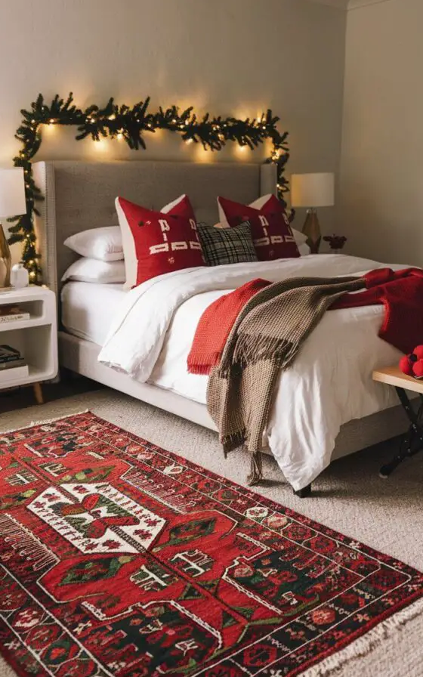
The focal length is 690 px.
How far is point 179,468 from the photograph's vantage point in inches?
116

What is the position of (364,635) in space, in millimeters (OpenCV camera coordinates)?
(421, 816, 1901)

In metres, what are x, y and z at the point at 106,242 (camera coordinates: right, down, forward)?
(-0.60, -0.55, 3.95)

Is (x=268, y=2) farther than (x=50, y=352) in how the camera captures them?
Yes

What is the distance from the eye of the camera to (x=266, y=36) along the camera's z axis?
16.7 feet

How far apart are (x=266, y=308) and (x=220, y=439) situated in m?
0.57

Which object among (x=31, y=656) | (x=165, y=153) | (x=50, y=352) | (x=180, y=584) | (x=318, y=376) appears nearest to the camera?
(x=31, y=656)

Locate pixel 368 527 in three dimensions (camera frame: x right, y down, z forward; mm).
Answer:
(561, 677, 2470)

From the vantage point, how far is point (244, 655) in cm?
180

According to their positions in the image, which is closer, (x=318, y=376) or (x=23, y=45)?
(x=318, y=376)

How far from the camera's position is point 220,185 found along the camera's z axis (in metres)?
4.84

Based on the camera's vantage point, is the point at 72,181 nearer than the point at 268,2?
Yes

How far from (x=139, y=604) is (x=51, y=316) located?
82.3 inches

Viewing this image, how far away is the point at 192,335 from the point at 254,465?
2.12 ft

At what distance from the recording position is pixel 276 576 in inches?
85.3

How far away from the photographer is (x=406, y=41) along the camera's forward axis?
206 inches

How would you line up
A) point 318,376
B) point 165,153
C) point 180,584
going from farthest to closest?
point 165,153, point 318,376, point 180,584

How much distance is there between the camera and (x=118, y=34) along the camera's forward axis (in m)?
4.29

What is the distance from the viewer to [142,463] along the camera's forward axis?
3.01m

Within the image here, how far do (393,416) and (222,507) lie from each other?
87 cm

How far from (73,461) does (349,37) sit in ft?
14.2

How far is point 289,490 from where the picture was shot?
9.11 ft

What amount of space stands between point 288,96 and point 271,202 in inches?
47.6
